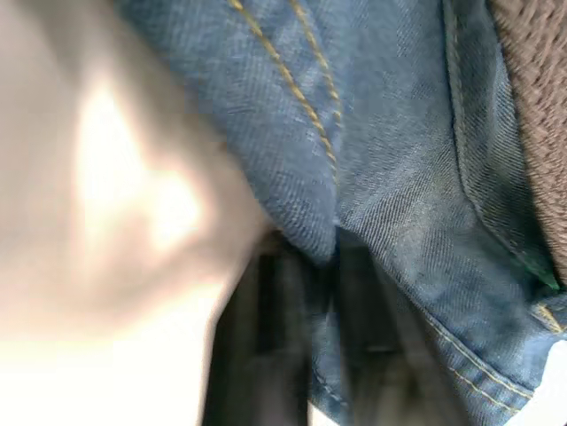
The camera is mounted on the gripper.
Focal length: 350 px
[request] Quick one: depth of the spot at 464,368 (metres)? Return JSON.
[reply] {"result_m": 0.126}
[request] How far does the camera sit from the brown strap seen at 532,106 (metres)? Return JSON.
[reply] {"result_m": 0.082}
[request] How much distance separates the camera from the spot at 322,263 (metres)? Return JSON.
[reply] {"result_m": 0.076}
